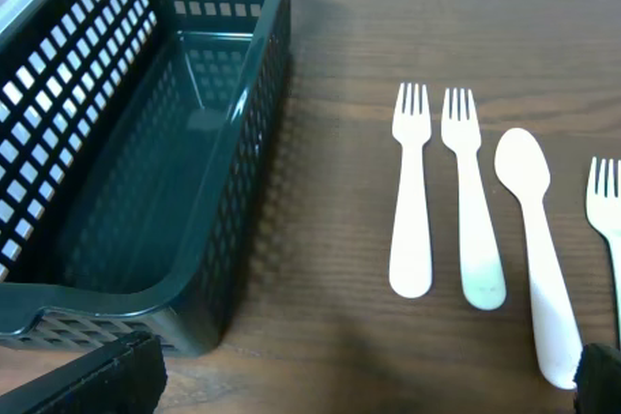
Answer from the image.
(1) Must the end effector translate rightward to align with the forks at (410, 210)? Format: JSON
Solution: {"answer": true}
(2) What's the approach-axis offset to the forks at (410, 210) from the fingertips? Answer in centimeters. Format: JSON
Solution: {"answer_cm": 16.5}
